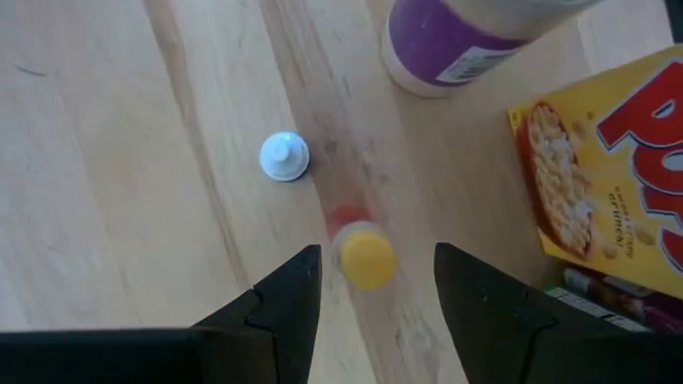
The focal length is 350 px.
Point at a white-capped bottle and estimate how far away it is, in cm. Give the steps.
Pixel: (284, 157)
Opposite edges: (260, 164), (308, 148)
Span in the image = √((308 - 260)² + (164 - 148)²) = 51 px
Actual span ≈ 1.7 cm
Depth = focal length × actual span / span in the image = 350 × 1.7 / 51 = 11.7 cm
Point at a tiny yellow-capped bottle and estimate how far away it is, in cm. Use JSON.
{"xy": [366, 257], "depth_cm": 9.5}
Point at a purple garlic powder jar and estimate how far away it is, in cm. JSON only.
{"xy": [454, 43], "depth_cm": 10.0}
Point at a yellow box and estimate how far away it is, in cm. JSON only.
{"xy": [608, 170], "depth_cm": 11.0}
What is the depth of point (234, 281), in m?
0.157
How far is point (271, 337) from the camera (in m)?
0.058
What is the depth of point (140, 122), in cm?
15.1
